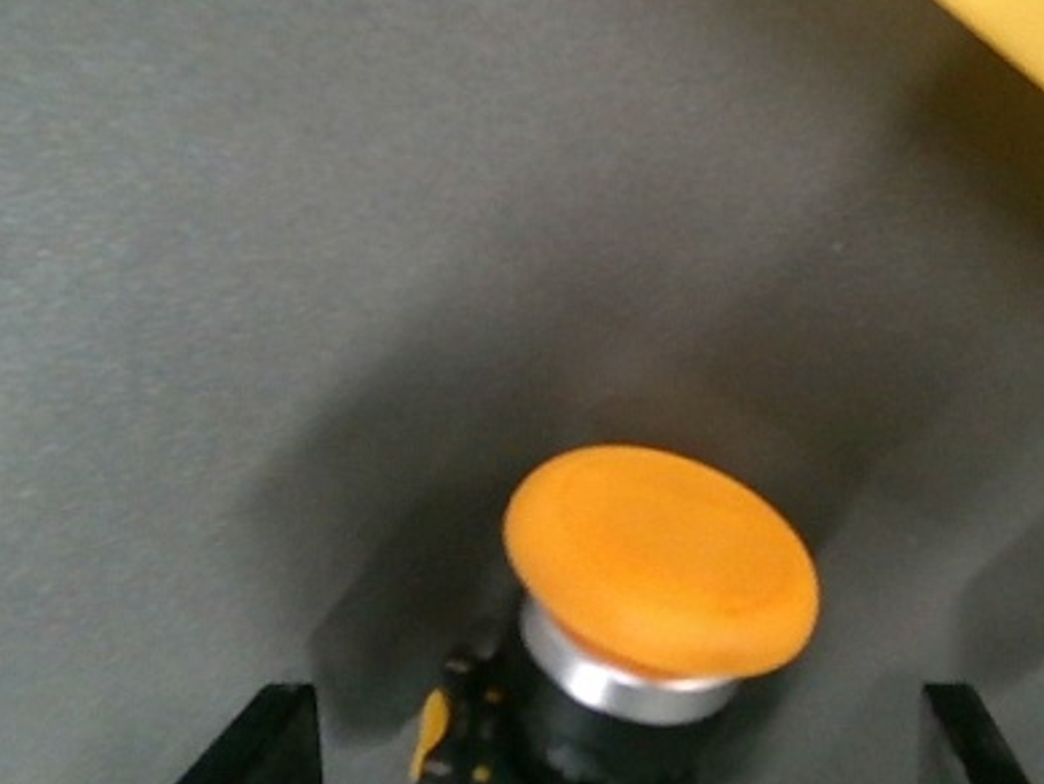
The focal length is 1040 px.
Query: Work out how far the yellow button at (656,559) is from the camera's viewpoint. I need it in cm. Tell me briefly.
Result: Approximately 11.8 cm.
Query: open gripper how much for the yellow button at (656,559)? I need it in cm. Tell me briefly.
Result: 3.8 cm wide.
